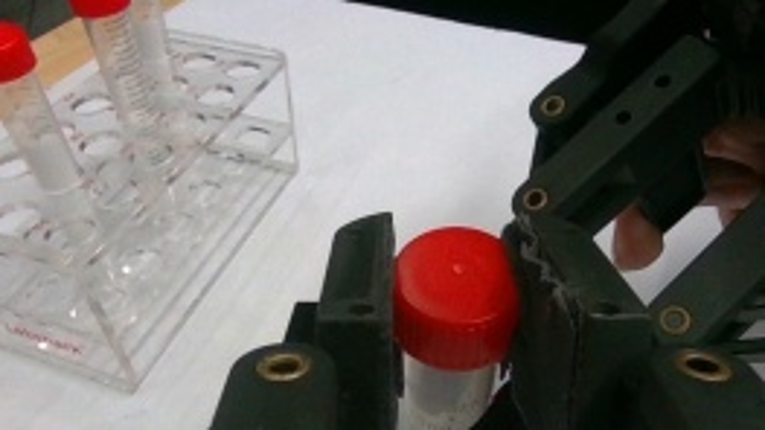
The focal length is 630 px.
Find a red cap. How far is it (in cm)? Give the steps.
Position in the image: (458, 297)
Endpoints: (456, 228), (456, 367)
Span in pixels = 367 - 228 = 139 px
Physical span ~ 2.1 cm
Distance = focal length * physical span / span in pixels = 630 * 2.1 / 139 = 9.5 cm
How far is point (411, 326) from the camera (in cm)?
8.8
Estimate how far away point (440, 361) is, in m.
0.089
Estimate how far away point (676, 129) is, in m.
0.131
